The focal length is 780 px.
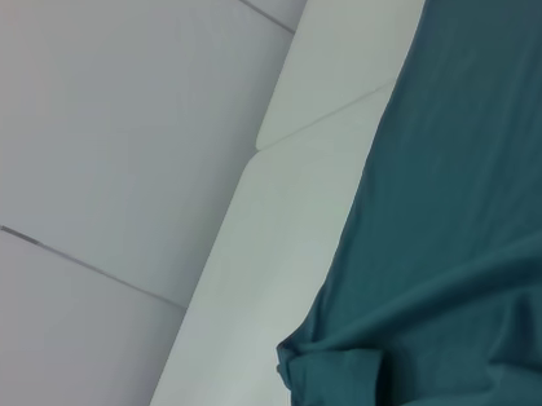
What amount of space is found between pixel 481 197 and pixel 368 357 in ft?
0.401

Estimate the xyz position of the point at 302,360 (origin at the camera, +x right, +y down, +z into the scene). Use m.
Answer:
(0.021, 0.109, 0.538)

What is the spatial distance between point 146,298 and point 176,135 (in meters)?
0.210

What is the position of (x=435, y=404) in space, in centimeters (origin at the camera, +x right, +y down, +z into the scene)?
(8.5, 10.5, 40.6)

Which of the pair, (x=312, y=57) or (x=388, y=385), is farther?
(x=312, y=57)

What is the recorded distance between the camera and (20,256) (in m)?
0.910

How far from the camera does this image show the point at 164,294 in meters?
0.978

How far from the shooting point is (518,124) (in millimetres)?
492

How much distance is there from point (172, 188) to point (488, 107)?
0.538 metres

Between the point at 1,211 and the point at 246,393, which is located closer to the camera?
the point at 246,393

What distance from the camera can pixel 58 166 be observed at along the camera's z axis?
0.938 metres

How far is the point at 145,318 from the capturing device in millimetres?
965

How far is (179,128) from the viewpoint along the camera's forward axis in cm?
100.4

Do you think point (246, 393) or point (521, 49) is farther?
point (246, 393)

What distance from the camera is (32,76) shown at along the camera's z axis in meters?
0.934

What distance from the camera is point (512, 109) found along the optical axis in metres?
0.505

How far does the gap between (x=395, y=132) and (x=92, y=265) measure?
18.26 inches

